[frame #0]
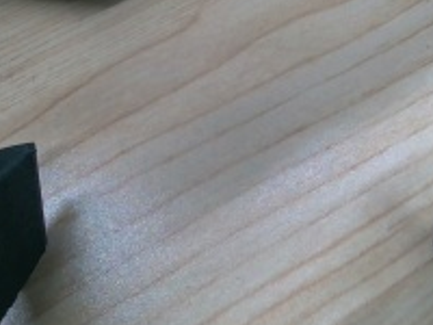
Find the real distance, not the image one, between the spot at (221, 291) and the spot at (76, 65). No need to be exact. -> around 8 centimeters
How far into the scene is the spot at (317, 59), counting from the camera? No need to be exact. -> around 14 centimeters
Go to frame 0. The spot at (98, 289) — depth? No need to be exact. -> around 11 centimeters
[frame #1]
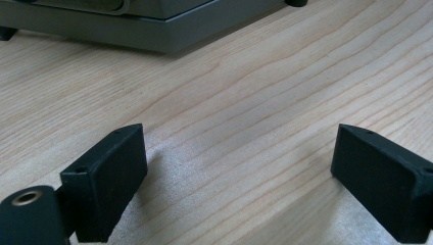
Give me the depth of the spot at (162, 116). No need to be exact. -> around 13 centimeters
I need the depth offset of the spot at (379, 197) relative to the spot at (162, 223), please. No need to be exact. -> around -3 centimeters
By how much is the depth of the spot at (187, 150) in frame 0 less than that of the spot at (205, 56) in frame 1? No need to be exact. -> 3 centimeters
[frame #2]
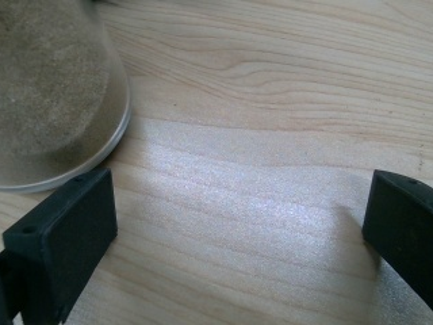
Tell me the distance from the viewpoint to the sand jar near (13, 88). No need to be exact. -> around 9 centimeters
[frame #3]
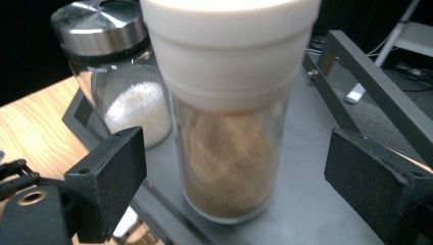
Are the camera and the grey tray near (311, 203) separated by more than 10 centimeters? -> yes
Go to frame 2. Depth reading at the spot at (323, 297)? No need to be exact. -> around 12 centimeters
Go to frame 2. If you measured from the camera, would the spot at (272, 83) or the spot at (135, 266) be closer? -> the spot at (135, 266)
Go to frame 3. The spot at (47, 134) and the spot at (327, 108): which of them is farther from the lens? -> the spot at (47, 134)
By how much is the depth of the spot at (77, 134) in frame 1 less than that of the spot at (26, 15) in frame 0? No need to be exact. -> 2 centimeters
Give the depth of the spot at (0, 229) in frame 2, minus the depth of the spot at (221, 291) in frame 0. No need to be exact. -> 2 centimeters
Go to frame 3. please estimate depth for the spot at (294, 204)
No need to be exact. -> around 21 centimeters
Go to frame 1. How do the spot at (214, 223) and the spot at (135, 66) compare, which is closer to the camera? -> the spot at (214, 223)
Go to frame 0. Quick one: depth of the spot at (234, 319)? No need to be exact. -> around 11 centimeters
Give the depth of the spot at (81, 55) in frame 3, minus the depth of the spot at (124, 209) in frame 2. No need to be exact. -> 4 centimeters
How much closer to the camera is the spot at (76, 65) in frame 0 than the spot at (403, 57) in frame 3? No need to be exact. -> 164 centimeters
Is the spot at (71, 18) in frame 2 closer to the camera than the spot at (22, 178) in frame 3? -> yes
